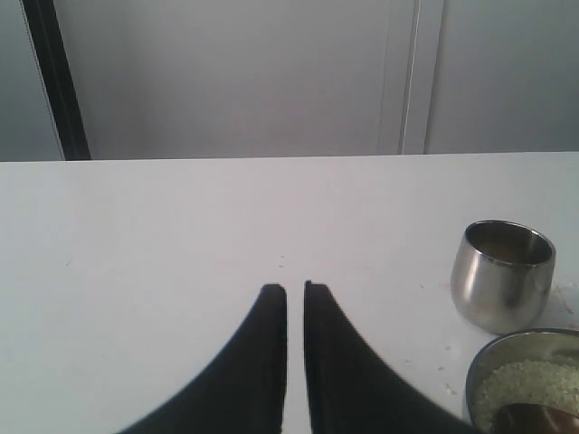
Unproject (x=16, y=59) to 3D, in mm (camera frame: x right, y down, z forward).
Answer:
(-572, -291, 950)

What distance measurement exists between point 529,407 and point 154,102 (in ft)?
3.08

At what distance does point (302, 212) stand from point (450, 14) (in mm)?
621

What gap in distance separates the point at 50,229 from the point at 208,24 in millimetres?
580

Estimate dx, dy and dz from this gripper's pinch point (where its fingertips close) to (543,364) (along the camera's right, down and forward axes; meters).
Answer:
(0.188, 0.093, 0.214)

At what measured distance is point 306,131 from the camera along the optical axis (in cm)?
105.8

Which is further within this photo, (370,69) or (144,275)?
(370,69)

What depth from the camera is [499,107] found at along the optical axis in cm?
103.0

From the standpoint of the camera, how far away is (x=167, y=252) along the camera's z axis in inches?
20.02

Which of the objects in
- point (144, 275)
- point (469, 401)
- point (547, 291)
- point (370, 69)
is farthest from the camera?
point (370, 69)

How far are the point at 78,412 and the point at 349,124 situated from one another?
84.4 cm

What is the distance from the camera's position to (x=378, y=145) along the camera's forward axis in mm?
1072

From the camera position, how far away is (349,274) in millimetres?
467

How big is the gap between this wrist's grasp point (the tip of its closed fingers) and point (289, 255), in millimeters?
380

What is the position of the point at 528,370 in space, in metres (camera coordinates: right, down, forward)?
(0.178, 0.128, 0.332)

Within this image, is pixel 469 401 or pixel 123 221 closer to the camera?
pixel 469 401

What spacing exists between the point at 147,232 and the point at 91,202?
0.412 ft

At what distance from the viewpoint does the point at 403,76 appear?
996mm

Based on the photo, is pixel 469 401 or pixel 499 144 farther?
pixel 499 144

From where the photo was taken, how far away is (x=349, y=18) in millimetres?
943

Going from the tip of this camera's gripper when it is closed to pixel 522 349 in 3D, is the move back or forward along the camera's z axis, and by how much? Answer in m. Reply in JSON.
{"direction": "forward", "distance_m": 0.216}

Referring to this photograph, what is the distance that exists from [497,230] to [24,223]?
55.2 centimetres

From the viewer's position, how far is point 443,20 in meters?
0.94

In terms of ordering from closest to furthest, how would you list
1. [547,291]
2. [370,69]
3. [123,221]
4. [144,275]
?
1. [547,291]
2. [144,275]
3. [123,221]
4. [370,69]

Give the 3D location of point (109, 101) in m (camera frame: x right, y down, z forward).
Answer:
(-0.411, -0.220, 1.035)

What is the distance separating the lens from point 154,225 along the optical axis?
562 millimetres

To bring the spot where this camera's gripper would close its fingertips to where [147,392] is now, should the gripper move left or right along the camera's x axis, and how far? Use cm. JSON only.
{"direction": "left", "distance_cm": 11.1}
